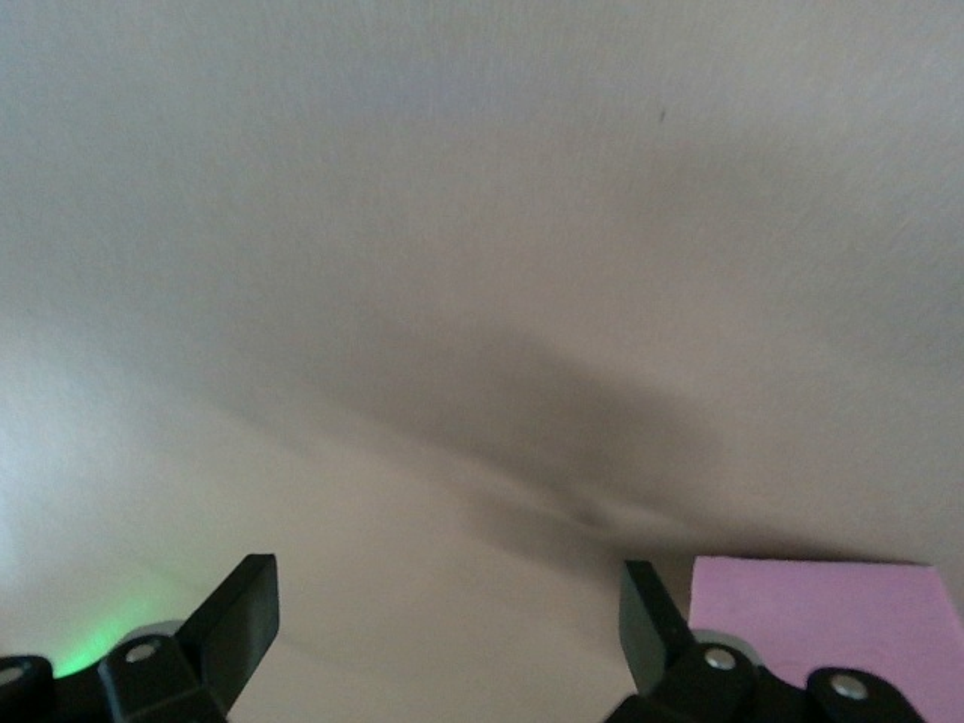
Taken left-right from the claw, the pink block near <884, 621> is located 10.5 centimeters right.
